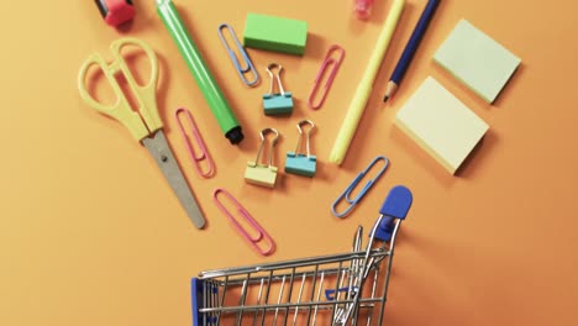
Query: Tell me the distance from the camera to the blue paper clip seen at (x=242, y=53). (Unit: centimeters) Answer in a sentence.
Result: I'd say 59.2 cm.
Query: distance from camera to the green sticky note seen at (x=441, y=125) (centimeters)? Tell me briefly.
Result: Depth: 58.1 cm.
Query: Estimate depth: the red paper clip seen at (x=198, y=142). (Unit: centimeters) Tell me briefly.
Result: Roughly 57.2 cm.
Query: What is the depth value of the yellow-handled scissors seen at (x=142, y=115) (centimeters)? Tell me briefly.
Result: Close to 57.1 cm.
